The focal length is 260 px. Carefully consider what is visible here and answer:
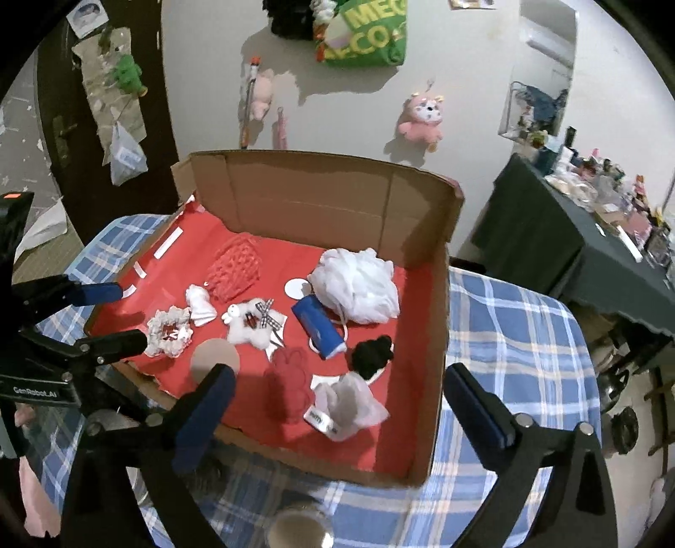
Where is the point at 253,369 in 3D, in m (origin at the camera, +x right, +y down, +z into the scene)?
(-0.082, 0.074, 0.234)

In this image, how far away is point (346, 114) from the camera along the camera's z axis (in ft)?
3.02

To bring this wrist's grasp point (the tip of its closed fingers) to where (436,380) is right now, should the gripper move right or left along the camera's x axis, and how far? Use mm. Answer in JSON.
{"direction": "right", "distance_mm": 72}

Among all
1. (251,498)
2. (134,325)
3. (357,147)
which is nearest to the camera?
(251,498)

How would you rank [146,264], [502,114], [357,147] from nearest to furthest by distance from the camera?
[146,264], [502,114], [357,147]

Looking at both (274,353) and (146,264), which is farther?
(146,264)

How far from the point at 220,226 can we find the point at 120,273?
17.1 centimetres

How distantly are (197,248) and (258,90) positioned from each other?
3.126ft

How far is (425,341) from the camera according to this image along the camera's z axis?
0.24m

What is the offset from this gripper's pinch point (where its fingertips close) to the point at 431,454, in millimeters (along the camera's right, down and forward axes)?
(57, 64, 2)

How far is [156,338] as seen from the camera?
220 millimetres

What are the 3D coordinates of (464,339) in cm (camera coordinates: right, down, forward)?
(14.2, 5.2, 26.4)

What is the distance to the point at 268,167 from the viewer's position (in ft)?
0.91

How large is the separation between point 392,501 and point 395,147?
3.874ft

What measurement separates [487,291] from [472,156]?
92.5 cm

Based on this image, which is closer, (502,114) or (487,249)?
(502,114)

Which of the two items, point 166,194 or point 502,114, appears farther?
point 166,194

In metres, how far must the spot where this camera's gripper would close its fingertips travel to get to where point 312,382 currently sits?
0.12

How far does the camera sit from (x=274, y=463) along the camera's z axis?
0.18m

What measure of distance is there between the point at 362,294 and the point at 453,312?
0.428 feet

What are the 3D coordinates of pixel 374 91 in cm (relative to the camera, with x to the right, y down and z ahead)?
(15.0, -82.3, 81.5)

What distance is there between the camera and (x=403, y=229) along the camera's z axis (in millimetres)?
291

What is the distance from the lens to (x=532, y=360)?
24.2cm

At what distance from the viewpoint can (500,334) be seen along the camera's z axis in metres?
0.26

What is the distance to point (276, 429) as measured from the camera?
0.20 m

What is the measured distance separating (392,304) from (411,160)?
1.02 m

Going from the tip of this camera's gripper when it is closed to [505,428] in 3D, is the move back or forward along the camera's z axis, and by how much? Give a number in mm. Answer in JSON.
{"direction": "back", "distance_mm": 69}
